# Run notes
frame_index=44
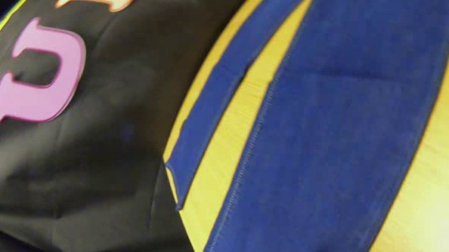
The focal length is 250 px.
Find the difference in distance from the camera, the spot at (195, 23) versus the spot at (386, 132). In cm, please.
Approximately 51.2 cm.
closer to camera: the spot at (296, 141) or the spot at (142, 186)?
The nearer one is the spot at (296, 141).
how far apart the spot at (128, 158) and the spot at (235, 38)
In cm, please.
approx 53.8 cm
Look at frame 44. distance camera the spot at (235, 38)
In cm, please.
Maybe 55.8 cm.
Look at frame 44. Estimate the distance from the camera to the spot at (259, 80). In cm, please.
Its depth is about 37.0 cm.
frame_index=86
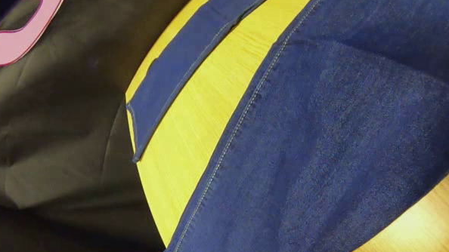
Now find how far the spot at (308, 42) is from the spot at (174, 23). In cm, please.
Around 51.0 cm, point to point.
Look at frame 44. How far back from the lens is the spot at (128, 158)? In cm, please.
Approximately 77.8 cm.
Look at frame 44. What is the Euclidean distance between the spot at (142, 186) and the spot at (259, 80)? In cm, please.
About 65.2 cm.
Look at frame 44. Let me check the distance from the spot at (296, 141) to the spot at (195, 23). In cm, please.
58.8 cm
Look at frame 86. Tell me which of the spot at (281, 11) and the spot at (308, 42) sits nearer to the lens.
Going with the spot at (308, 42).
